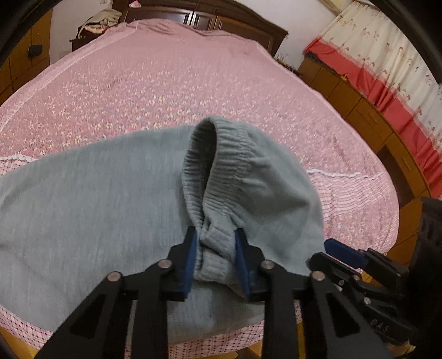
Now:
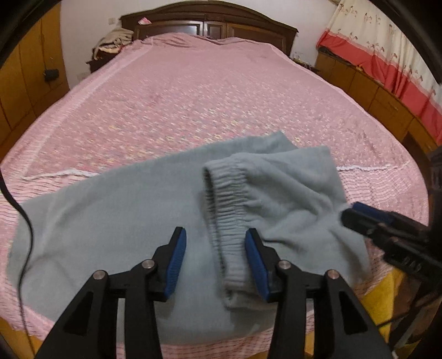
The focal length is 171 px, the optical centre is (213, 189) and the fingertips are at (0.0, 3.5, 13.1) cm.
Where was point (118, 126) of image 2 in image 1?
[67, 110]
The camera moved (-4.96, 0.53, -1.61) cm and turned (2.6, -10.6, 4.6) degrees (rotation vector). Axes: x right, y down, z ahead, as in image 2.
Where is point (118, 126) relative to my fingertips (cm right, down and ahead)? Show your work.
In image 1: (67, 110)
Lens distortion: too large to triangulate
Estimated depth ≈ 24.5 cm
Right of the camera ≈ -16.2 cm
Down from the camera ≈ -10.9 cm
From the fingertips = (right, down, depth) − fingertips = (-16.2, -10.9, 24.5) − (0.0, 3.5, 13.1) = (-16.2, -14.4, 11.4) cm
If I closed now, would that point be between the fingertips? no
